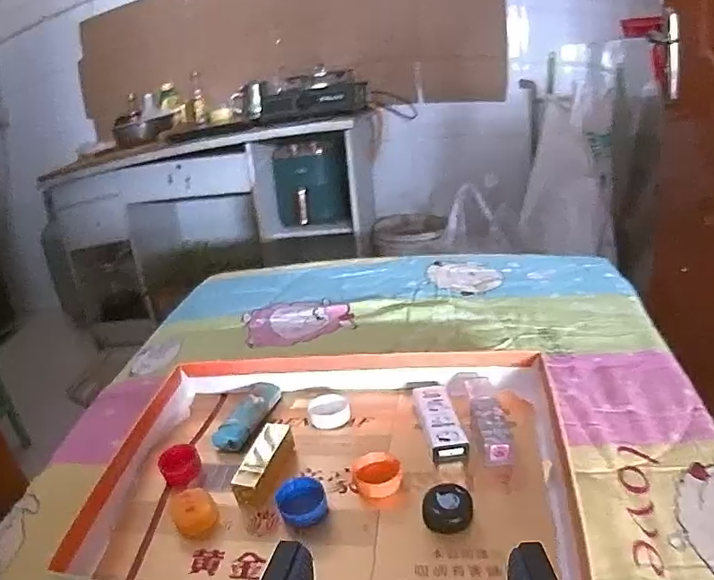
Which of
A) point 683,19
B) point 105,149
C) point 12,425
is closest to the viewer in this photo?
point 683,19

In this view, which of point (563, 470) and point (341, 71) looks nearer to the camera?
point (563, 470)

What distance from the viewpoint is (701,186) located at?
80.4 cm

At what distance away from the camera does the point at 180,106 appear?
2147 millimetres

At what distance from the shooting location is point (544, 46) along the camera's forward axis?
1913mm

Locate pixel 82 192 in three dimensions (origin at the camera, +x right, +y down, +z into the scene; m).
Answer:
(-1.013, -0.405, 1.869)

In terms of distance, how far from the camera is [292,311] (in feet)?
1.989

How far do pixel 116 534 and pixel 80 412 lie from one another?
1.618 m

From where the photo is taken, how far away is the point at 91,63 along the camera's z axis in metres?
2.175

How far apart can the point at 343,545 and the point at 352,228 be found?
1.620 m

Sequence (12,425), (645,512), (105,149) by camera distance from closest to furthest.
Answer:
(645,512) → (12,425) → (105,149)

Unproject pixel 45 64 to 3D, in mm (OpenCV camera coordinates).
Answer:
(-1483, -1155, 2197)

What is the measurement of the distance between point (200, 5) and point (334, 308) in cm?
199.4

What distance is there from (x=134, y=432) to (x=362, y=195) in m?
1.556

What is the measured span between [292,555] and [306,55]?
7.241ft

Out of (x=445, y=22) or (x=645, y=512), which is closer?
(x=645, y=512)

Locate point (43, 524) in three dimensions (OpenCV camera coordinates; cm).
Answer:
(-23.4, 15.4, 33.0)

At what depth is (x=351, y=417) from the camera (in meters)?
0.405

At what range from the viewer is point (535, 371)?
40.0cm

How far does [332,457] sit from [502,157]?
1.916 m

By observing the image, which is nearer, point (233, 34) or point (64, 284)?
point (233, 34)

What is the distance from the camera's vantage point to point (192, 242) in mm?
2183

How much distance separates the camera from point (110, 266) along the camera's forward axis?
2049 mm
